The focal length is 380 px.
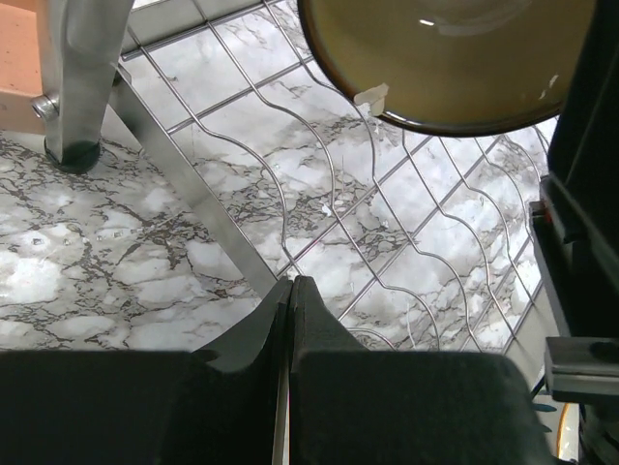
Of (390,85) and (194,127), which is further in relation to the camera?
(194,127)

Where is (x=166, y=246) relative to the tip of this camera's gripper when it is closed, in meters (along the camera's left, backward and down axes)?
(0.072, -0.057, -0.014)

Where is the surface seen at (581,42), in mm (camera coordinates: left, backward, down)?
(-100, -140, -73)

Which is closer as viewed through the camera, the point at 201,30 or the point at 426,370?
the point at 426,370

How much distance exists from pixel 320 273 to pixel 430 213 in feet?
0.412

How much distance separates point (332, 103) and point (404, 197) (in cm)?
9.5

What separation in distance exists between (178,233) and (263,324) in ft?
0.438

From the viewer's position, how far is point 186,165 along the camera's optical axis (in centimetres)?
21.2

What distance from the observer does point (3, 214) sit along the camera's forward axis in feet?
0.557

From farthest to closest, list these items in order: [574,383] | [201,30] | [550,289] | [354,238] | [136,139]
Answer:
[354,238] → [201,30] → [136,139] → [550,289] → [574,383]

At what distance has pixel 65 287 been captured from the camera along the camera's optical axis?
179 millimetres

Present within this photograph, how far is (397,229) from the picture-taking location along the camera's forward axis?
0.301 m

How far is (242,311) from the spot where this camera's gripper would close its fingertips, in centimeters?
8.7

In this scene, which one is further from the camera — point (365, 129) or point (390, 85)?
point (365, 129)

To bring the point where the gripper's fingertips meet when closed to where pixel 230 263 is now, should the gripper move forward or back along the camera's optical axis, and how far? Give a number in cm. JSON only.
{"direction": "forward", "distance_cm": 7.5}

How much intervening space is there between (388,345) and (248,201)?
14.7cm

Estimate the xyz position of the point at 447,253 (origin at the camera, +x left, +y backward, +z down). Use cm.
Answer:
(-11.7, -32.9, 1.4)

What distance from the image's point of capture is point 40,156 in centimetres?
18.0

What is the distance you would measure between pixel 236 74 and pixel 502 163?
292mm

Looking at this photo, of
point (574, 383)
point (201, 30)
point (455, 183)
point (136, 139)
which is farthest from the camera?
point (455, 183)

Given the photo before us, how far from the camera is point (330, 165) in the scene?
0.895 feet

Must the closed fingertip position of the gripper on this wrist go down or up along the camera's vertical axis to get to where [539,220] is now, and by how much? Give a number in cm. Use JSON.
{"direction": "up", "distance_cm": 2.4}

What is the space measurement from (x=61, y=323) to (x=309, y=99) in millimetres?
204

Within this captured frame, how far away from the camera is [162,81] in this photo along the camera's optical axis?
21.6cm

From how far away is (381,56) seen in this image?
0.525ft

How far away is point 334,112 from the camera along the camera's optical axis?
0.281m

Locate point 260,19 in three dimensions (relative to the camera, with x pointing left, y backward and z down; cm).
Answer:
(3.6, -25.7, -14.8)
